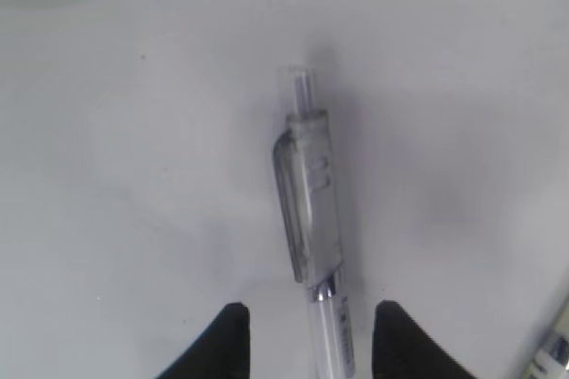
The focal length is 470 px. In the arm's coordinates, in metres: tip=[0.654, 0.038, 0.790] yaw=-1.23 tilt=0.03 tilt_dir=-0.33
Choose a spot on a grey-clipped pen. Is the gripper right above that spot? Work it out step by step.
Grey-clipped pen: at (321, 276)
Going straight down, the gripper lands at: (309, 308)
Error right in the image ~ 0.004 m
Error up in the image ~ 0.010 m
Image right, in the arm's axes = (cos(yaw), sin(yaw)) = (cos(-1.23), sin(-1.23)) = (0.334, -0.942)
Image up, in the arm's axes = (-sin(yaw), cos(yaw)) = (0.942, 0.334)
Move = error right * image right + error up * image up = 0.004 * (0.334, -0.942) + 0.010 * (0.942, 0.334) = (0.011, 0.000) m
Goal = tip + move = (0.654, 0.038) + (0.011, 0.000) = (0.665, 0.038) m
Length of the move = sqrt(0.011**2 + 0.000**2) = 0.011 m
Lined up (within 0.02 m)? 0.011 < 0.02, so yes
